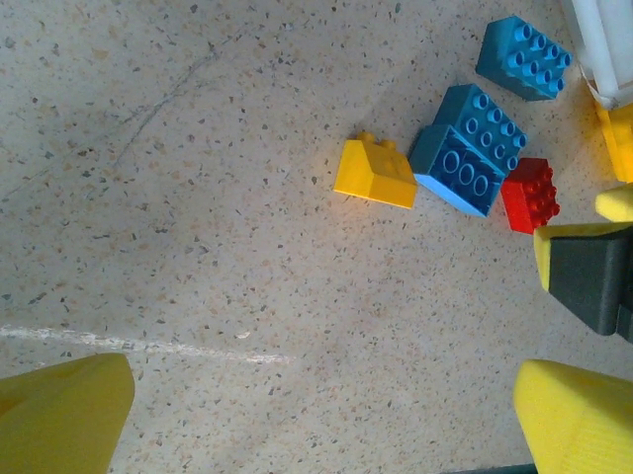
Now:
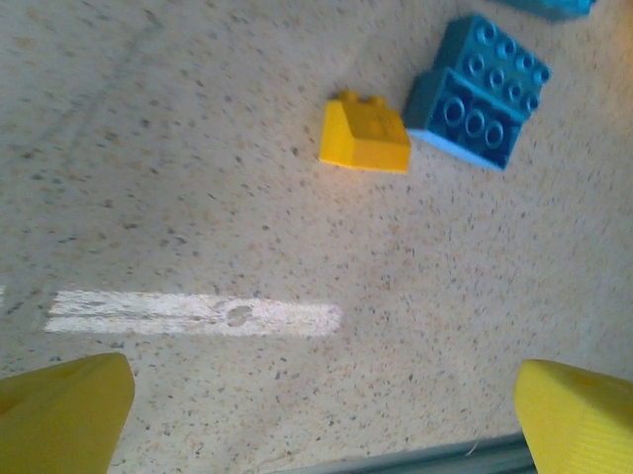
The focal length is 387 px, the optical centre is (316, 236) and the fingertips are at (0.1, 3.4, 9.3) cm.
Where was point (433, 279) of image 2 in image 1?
[417, 311]
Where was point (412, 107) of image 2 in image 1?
[416, 154]
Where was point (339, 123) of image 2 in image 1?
[358, 158]
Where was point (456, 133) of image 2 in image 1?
[450, 181]
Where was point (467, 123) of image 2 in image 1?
[460, 173]
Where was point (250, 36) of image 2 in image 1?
[290, 75]
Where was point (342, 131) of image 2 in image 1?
[361, 166]
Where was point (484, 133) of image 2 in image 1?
[472, 183]
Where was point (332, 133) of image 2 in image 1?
[349, 167]
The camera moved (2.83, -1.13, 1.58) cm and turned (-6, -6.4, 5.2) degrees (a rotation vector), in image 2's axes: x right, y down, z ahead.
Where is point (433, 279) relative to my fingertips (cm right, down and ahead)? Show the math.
In image 1: (417, 311)
Lens distortion: small
Corrected for the turn = (417, 311) rotated by (6, 6.4, -5.2) degrees = (468, 260)
Disparity in x = 468 - 433 = 35 px
Pixels from centre = 468 - 316 = 152 px
Depth = (focal length * move right - pixels from centre * move ahead) / disparity = (387 * 2.83 - 152 * 1.58) / 35 = (1095.21 - 240.16) / 35 = 855.05 / 35 = 24.4 cm
Right of the camera = (x - centre x) * depth / focal length = (433 - 316) * 24.4 / 387 = 7.4 cm
Down from the camera = (y - centre y) * depth / focal length = (279 - 236) * 24.4 / 387 = 2.7 cm
Offset = (right, down, depth) - fingertips = (7.4, 2.7, 24.4) - (0.1, 3.4, 9.3) = (7.3, -0.7, 15.1) cm
Would closing now pinch that exact spot? no
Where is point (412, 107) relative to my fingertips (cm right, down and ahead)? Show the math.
In image 1: (416, 154)
Lens distortion: small
Corrected for the turn = (416, 154) rotated by (6, 6.4, -5.2) degrees = (457, 95)
Disparity in x = 457 - 412 = 45 px
Pixels from centre = 457 - 316 = 141 px
Depth = (focal length * move right - pixels from centre * move ahead) / disparity = (387 * 2.83 - 141 * 1.58) / 45 = (1095.21 - 222.78) / 45 = 872.43 / 45 = 19.4 cm
Right of the camera = (x - centre x) * depth / focal length = (412 - 316) * 19.4 / 387 = 4.8 cm
Down from the camera = (y - centre y) * depth / focal length = (107 - 236) * 19.4 / 387 = -6.5 cm
Offset = (right, down, depth) - fingertips = (4.8, -6.5, 19.4) - (0.1, 3.4, 9.3) = (4.7, -9.9, 10.1) cm
Would closing now pinch that exact spot? no
